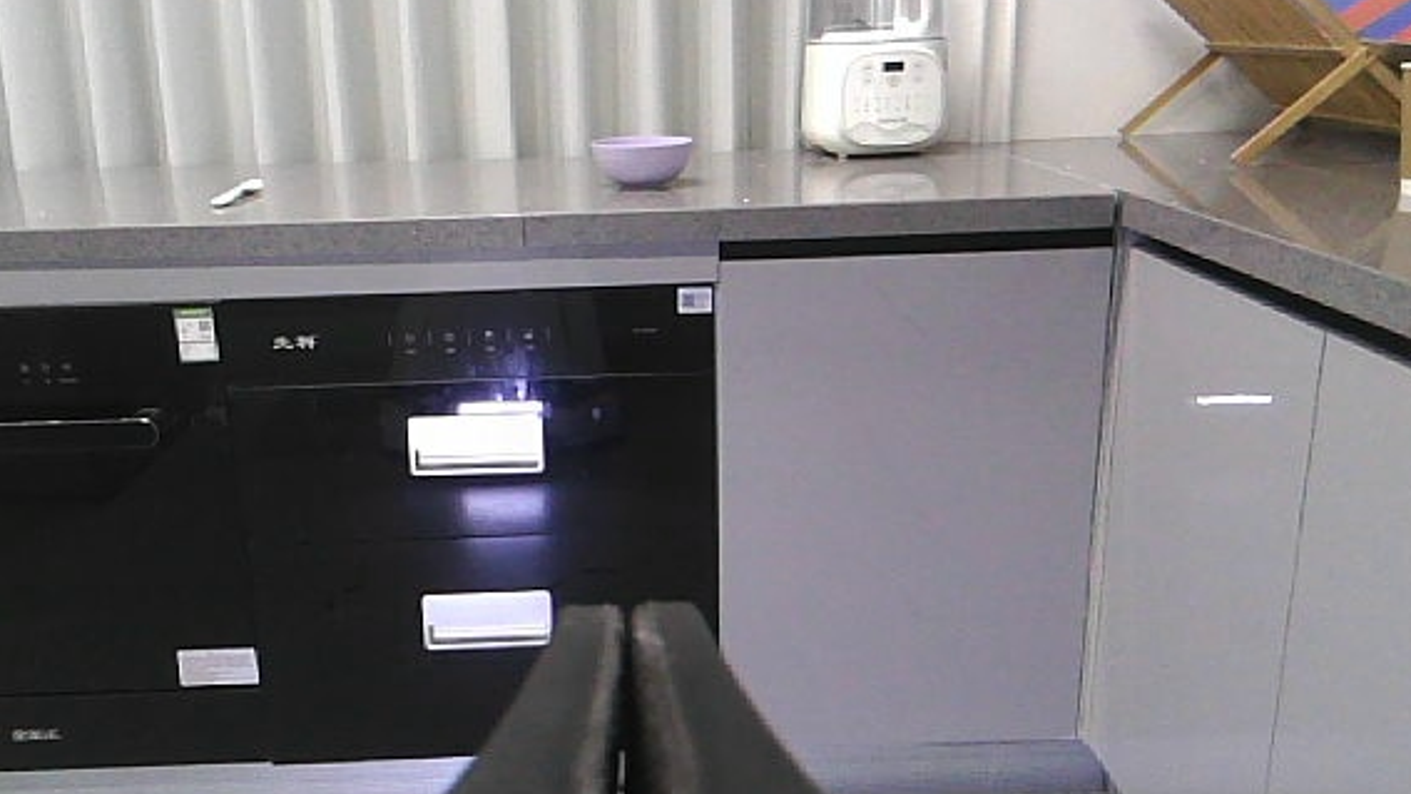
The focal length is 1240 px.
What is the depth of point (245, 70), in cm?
201.2
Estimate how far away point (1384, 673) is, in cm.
95.5
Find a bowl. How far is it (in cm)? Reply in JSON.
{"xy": [643, 158], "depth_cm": 155.0}
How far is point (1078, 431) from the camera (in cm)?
150.9
